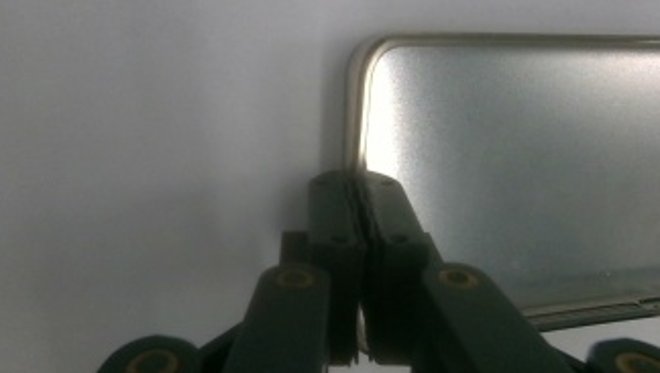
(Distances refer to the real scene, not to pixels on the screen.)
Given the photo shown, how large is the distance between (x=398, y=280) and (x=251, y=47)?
62mm

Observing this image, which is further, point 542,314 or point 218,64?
point 542,314

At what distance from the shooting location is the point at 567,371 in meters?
0.052

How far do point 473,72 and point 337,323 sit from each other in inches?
2.84

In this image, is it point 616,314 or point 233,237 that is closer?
point 233,237

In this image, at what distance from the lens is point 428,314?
6.8 centimetres

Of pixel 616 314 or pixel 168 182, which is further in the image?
pixel 616 314

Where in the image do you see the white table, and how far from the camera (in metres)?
(82, 84), 0.096 metres

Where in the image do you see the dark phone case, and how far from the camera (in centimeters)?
(551,176), 12.8 centimeters

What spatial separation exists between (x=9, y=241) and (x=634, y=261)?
6.75 inches

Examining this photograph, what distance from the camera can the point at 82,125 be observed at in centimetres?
9.8

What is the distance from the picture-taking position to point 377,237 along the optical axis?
3.00 inches

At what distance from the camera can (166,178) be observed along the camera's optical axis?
106 mm

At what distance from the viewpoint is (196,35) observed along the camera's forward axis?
0.098 metres

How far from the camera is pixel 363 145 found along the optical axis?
3.92 inches

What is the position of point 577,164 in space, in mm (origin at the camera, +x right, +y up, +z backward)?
(71, 6, -129)

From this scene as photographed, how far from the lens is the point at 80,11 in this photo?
0.300ft

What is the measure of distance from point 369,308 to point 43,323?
8.6 cm

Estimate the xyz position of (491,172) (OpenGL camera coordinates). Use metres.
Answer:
(0.037, 0.003, -0.102)
